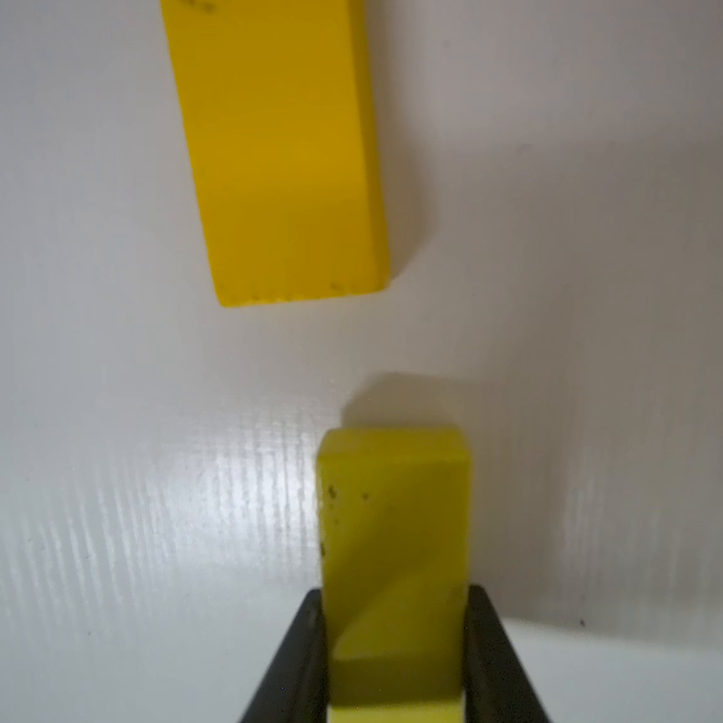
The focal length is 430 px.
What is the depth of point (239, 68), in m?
0.07
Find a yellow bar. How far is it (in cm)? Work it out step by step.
Position in the image: (268, 60)
Edges: (189, 153), (375, 134)
Size in pixels = √((375 - 189)² + (153 - 134)²) = 187 px
Real size ≈ 3.2 cm
Distance from the camera = focal length · real size / size in pixels = 430 · 3.2 / 187 = 7.4 cm
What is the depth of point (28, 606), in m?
0.11
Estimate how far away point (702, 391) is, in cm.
8.8
